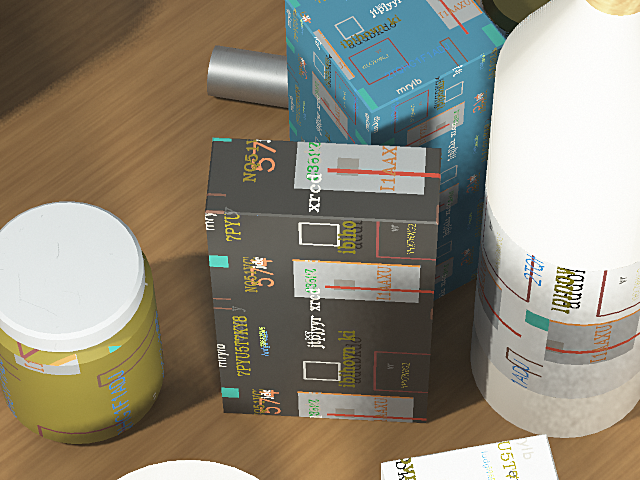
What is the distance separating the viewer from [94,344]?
1.066 meters

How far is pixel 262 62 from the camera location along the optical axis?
4.028 ft

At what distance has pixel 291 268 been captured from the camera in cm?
103.0

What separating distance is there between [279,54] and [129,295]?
242mm

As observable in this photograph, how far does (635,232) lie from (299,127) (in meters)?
0.193

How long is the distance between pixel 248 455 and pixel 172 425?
40 mm

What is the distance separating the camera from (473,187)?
1111 mm

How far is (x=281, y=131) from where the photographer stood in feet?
4.058

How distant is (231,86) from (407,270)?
0.784 ft

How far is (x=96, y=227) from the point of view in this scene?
108.5 cm

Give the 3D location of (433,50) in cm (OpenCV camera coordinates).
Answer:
(4.9, -8.2, 102.5)

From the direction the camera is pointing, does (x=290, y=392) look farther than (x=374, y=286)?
Yes

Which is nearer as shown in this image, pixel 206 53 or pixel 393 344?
pixel 393 344

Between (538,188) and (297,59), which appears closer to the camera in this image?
(538,188)

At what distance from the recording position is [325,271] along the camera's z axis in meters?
1.031

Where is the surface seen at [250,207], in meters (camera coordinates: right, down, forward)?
(-0.029, -0.014, 0.997)

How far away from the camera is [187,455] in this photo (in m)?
1.138

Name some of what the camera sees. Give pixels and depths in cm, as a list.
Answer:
- box (323,277): 103.5 cm
